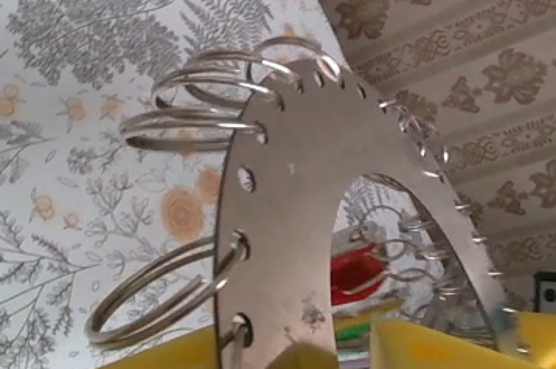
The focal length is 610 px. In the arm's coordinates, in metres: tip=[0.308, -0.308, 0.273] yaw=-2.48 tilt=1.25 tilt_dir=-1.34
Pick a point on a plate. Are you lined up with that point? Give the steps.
Plate: at (294, 202)
Going straight down, the gripper lands at: (310, 347)
Gap right in the image ≈ -0.004 m
Gap up in the image ≈ 0.024 m
Image right, in the arm's axes = (cos(yaw), sin(yaw)) = (cos(-2.48), sin(-2.48)) = (-0.789, -0.614)
Image up, in the arm's axes = (-sin(yaw), cos(yaw)) = (0.614, -0.789)
Move = gap right · image right + gap up · image up = -0.004 · (-0.789, -0.614) + 0.024 · (0.614, -0.789) = (0.018, -0.016) m
Goal = tip + move = (0.308, -0.308) + (0.018, -0.016) = (0.326, -0.324) m
Length of the move = √(0.018² + (-0.016)²) = 0.024 m
Lined up (within 0.02 m)? 0.024 ≥ 0.02, so no
